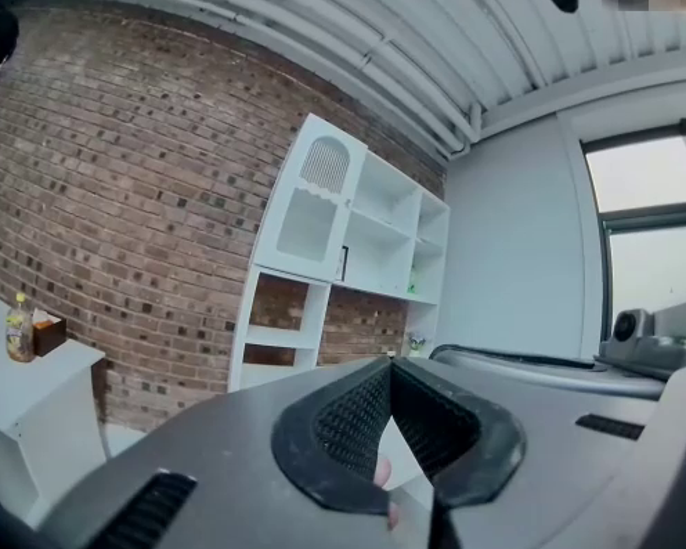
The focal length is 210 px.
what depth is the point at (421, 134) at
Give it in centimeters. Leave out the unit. 144.5
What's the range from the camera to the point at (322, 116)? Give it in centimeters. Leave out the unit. 109.7
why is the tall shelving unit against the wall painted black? It's not black, it's white.
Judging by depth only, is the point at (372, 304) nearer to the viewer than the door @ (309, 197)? nope
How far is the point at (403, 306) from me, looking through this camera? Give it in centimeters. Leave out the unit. 140.1
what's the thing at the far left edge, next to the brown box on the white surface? It's a bottle with a yellow cap.
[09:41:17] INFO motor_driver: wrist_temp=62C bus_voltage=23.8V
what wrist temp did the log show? 62 C
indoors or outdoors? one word Indoors
